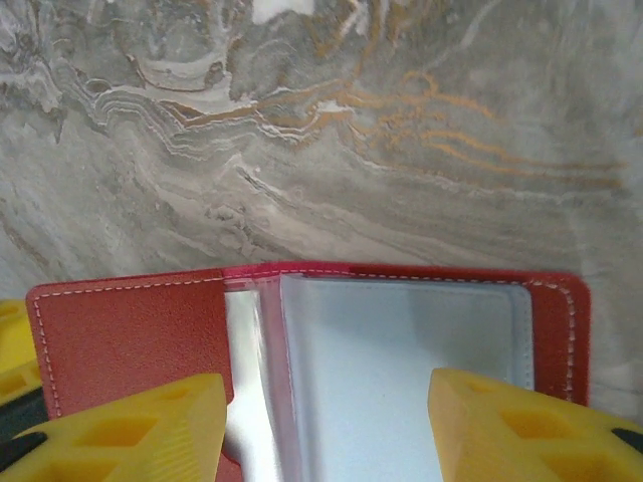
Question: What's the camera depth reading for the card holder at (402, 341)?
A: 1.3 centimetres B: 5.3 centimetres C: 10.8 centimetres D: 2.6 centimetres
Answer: C

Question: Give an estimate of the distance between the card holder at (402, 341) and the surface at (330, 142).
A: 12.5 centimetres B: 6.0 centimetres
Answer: B

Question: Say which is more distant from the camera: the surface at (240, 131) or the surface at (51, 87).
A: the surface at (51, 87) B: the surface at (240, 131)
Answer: A

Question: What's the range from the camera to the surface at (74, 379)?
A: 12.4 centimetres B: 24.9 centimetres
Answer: A

